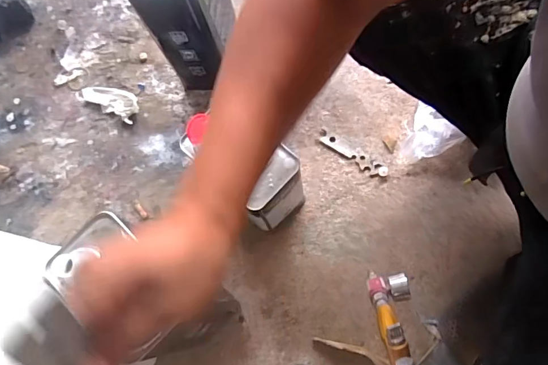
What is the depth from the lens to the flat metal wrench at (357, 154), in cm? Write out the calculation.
Opposite edges: (319, 136), (388, 176)
Physical size parallel to the image plane ~ 15.4 cm
Size in pixels = sqrt((388 - 319)**2 + (176 - 136)**2) = 80 px
Focal length ~ 420 px
Depth = focal length * physical size / size in pixels = 420 * 15.4 / 80 = 80.8 cm
